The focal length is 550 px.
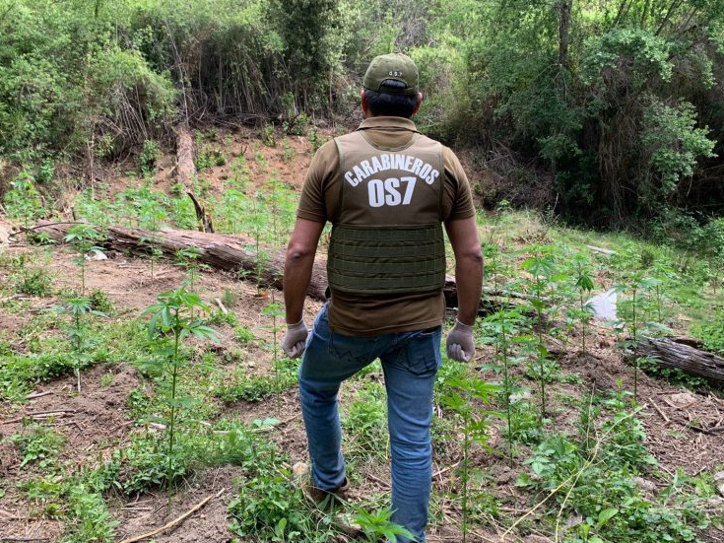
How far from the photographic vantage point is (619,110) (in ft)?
41.7

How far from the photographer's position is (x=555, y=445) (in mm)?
2853

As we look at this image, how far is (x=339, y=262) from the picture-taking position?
2.02 meters

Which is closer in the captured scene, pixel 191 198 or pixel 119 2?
pixel 191 198

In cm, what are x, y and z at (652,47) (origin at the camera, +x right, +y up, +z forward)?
(579, 446, 1114)

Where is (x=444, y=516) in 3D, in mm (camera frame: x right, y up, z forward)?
(371, -1104, 2473)

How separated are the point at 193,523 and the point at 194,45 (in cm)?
1456

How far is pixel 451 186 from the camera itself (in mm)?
2016

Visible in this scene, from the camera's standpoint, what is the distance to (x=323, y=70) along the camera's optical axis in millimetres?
16279

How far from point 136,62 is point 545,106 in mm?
9455

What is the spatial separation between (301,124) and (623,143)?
27.9 feet

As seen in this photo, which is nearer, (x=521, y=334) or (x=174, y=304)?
(x=174, y=304)

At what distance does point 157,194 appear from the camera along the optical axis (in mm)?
8308

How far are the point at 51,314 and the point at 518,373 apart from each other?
3.56 metres

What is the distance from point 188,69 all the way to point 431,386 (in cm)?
1476

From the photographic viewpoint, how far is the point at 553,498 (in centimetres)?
260

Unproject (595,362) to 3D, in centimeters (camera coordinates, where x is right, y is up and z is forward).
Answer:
(175, -68, 417)

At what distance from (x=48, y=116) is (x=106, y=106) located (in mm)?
1706

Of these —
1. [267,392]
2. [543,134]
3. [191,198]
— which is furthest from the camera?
[543,134]

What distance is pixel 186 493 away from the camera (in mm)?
2476

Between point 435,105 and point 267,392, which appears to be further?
point 435,105

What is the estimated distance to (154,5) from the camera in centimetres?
1356

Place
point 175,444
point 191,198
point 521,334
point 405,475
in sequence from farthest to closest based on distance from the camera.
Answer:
point 191,198 → point 521,334 → point 175,444 → point 405,475
